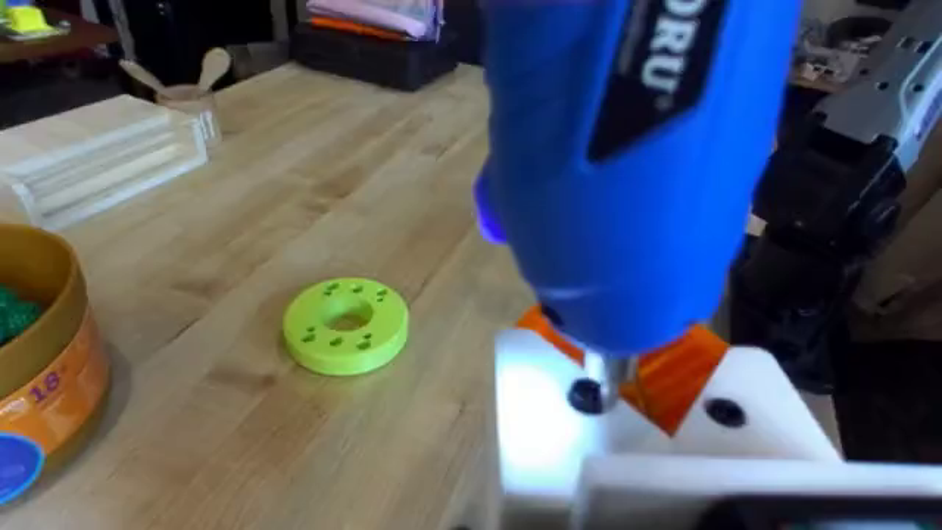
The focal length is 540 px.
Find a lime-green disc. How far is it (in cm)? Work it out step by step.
Position in the image: (348, 314)
Endpoints: (283, 326), (406, 326)
Apparent span = 406 − 283 = 123 px
True span ≈ 8.7 cm
Depth = focal length × true span / apparent span = 540 × 8.7 / 123 = 38.2 cm
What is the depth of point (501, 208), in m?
0.12
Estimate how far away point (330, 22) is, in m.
0.88
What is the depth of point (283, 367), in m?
0.37
